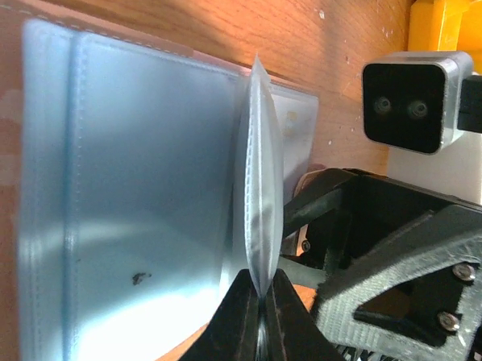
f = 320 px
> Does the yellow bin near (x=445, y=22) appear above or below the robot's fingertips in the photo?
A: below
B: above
B
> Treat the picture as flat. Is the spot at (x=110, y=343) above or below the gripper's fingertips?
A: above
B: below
B
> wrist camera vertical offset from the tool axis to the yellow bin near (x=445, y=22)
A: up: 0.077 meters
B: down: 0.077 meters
A
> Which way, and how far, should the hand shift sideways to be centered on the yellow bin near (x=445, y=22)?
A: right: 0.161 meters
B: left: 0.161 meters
A
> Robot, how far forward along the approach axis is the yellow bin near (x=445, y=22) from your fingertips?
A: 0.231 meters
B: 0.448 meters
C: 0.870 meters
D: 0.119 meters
A
